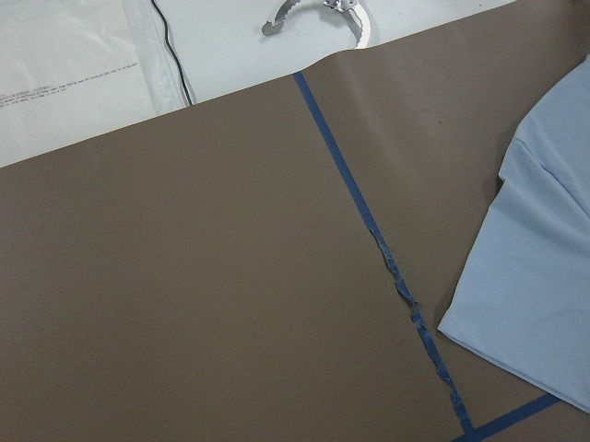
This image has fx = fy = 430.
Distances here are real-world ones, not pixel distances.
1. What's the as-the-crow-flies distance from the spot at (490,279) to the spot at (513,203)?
approx. 8.3cm
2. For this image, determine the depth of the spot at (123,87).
approx. 58.9cm
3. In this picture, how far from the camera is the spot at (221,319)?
approx. 39.3cm
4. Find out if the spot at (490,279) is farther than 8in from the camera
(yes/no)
yes
